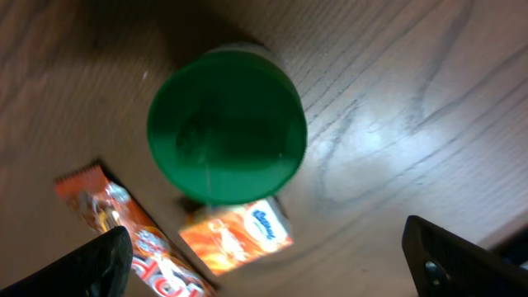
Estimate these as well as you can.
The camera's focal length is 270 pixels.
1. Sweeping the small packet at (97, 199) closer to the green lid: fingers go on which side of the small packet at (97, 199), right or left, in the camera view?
Left
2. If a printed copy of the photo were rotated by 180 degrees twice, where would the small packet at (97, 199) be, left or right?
Left
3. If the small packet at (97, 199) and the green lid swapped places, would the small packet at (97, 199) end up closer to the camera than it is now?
Yes
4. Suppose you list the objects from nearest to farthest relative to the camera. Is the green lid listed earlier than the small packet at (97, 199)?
Yes
